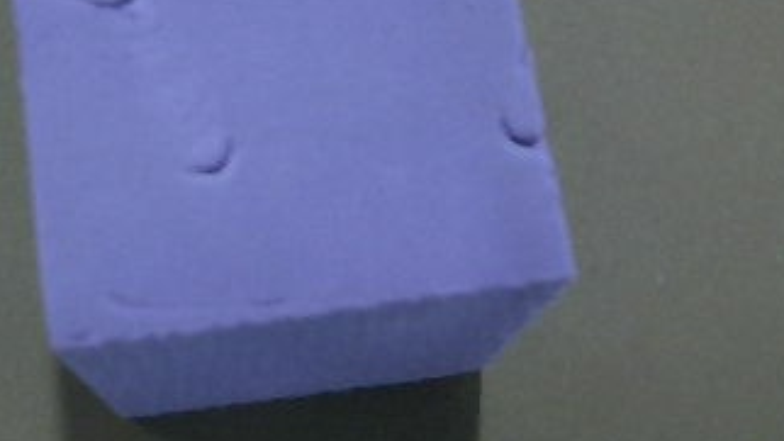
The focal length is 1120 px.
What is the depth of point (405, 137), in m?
0.133
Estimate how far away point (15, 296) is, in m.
0.193
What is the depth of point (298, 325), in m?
0.134
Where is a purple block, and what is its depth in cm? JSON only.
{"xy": [293, 174], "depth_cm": 13.2}
